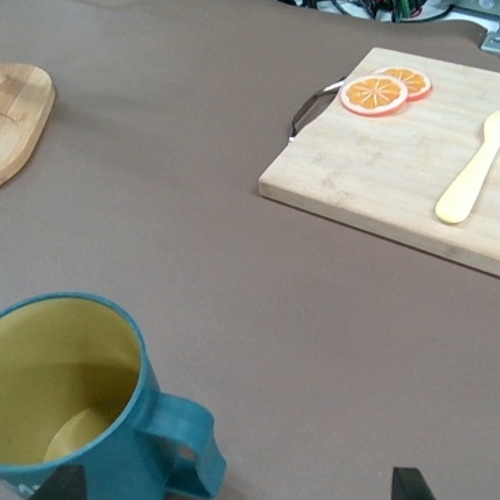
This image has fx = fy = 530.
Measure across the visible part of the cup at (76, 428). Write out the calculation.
True span ~ 6.6 cm
Endpoints: (9, 484), (151, 367)
Span in the image = sqrt((151 - 9)**2 + (484 - 367)**2) = 184 px
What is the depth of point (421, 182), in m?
0.396
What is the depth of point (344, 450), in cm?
28.5
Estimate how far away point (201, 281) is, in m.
0.364
